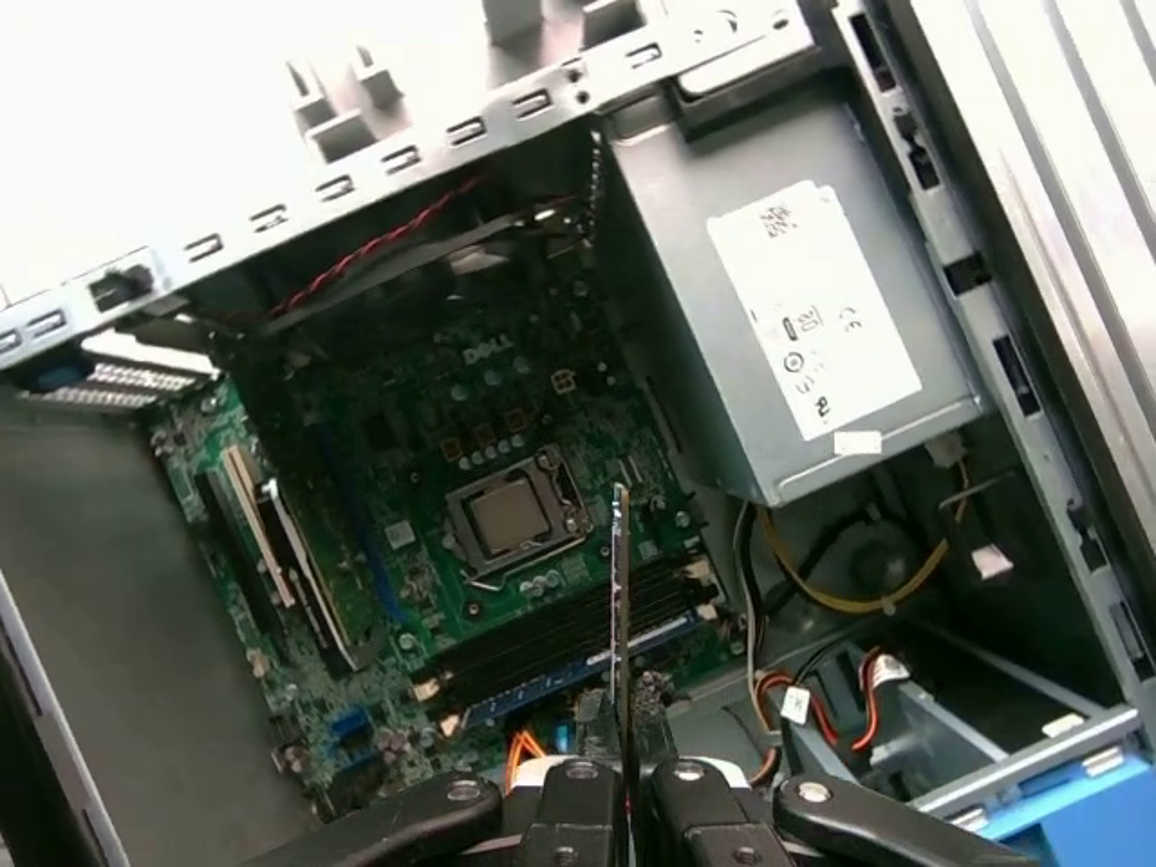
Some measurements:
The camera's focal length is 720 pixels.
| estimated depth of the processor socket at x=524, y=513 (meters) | 0.369 |
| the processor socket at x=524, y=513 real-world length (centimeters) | 7.1 |
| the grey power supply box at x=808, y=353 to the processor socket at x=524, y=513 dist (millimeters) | 182 |
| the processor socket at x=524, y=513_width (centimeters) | 4.8 |
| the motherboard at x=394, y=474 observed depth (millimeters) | 374 |
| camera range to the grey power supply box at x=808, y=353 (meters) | 0.233 |
